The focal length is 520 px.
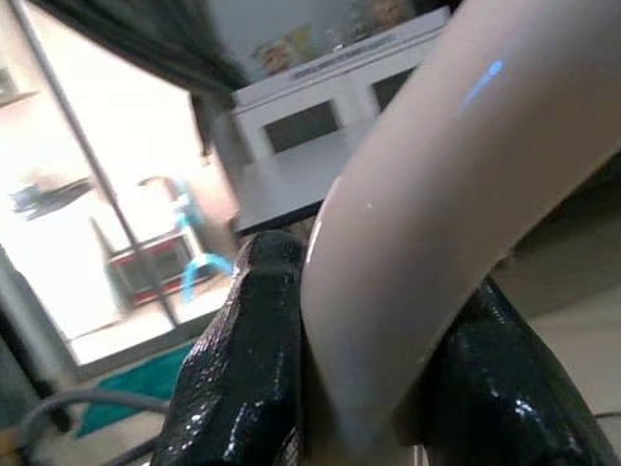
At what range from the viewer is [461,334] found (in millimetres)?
62

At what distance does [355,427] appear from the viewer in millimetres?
68

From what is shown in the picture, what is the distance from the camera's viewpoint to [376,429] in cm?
6.8

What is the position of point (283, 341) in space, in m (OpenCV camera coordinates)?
(-0.003, 0.013, 0.061)

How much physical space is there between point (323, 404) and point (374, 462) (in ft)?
0.039

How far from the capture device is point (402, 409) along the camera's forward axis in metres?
0.066

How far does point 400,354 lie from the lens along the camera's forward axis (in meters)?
0.062

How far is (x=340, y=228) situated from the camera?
0.205 feet

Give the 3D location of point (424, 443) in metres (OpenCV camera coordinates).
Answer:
(0.016, 0.029, 0.072)

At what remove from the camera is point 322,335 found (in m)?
0.065

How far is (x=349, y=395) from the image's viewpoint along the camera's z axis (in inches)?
2.59

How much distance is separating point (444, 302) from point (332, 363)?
1.6 cm

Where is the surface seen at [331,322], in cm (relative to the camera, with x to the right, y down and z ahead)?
(0.3, 1.1, 6.4)

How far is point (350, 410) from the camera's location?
2.62 inches
